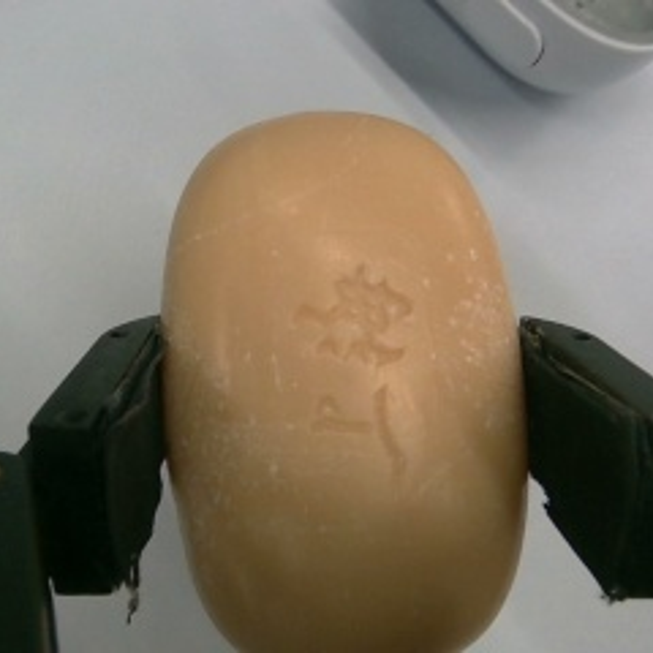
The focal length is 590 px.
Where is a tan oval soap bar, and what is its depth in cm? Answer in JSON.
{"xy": [344, 382], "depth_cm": 7.7}
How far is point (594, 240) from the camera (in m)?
0.220
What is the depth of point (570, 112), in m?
0.230
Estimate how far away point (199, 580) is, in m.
0.083
